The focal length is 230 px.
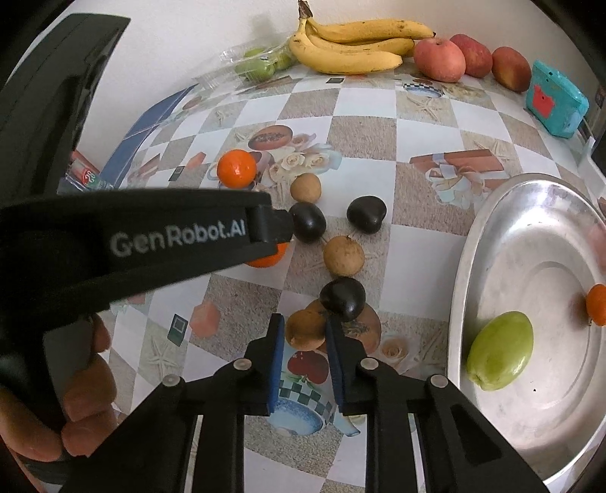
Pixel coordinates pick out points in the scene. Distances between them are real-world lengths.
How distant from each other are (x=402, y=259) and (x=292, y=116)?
0.654 feet

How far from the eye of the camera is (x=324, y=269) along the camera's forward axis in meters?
0.158

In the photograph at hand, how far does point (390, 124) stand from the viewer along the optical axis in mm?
186

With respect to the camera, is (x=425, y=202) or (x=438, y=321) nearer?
(x=438, y=321)

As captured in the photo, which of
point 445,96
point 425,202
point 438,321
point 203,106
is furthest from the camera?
point 203,106

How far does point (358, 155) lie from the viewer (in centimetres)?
18.4

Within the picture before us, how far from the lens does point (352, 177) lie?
6.97 inches

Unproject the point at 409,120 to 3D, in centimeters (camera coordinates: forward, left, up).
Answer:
(18.2, -10.7, 13.9)

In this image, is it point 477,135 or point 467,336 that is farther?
point 477,135

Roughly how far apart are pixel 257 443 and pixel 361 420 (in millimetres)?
75

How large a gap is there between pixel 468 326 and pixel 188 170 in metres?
0.318

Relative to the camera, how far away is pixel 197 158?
25.6 centimetres

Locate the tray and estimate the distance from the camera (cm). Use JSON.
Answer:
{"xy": [474, 266], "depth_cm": 10.1}

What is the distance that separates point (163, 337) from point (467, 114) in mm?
382

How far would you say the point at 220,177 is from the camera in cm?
19.0

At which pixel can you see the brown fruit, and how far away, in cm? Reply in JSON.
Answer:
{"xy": [305, 329], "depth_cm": 12.6}

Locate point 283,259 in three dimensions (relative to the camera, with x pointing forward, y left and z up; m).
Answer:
(0.169, 0.014, 0.001)

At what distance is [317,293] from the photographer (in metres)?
0.153

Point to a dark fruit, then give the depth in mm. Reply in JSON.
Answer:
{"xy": [343, 298], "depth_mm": 128}

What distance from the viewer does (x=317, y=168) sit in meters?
0.190
